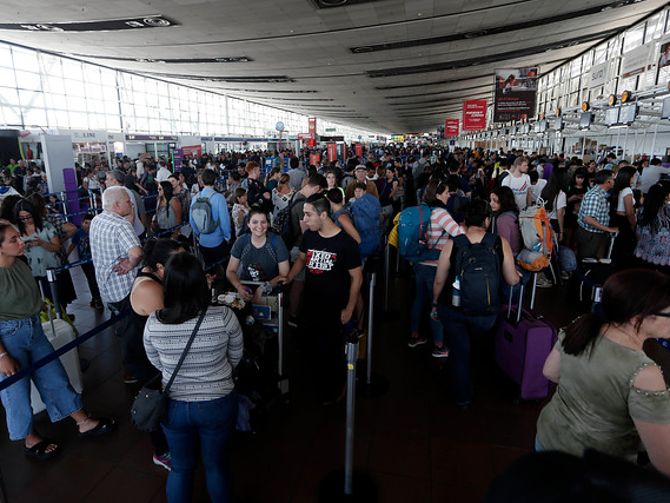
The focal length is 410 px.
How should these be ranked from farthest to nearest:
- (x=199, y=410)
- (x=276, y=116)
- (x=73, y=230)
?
(x=276, y=116) → (x=73, y=230) → (x=199, y=410)

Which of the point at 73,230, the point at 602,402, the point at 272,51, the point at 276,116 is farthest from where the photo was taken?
the point at 276,116

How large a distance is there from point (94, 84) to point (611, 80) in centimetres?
2961

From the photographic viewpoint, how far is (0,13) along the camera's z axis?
46.8 ft

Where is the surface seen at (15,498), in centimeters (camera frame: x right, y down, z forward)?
(-204, 158, 260)

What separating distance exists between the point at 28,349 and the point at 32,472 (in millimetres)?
854

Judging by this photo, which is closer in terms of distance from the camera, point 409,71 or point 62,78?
point 62,78

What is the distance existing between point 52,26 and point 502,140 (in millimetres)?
29184

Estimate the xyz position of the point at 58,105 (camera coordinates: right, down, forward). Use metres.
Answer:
(-15.76, -8.32, 23.12)

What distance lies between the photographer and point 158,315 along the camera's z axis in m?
1.91

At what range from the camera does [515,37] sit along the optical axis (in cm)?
2015

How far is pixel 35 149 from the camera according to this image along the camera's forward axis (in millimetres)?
18542

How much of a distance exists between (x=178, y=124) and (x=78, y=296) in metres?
31.3

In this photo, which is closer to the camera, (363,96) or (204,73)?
(204,73)

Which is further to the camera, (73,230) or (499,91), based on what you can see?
(499,91)

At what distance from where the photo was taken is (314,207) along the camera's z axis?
307cm

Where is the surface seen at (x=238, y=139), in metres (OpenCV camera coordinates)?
(-7.04, -8.16, 29.61)

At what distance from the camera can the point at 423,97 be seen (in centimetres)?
4326

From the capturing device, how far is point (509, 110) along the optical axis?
18.6 metres

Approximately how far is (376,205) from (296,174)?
4037 millimetres

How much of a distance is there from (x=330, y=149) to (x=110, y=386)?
15872mm

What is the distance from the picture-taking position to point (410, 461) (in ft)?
9.39

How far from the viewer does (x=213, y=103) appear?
1606 inches
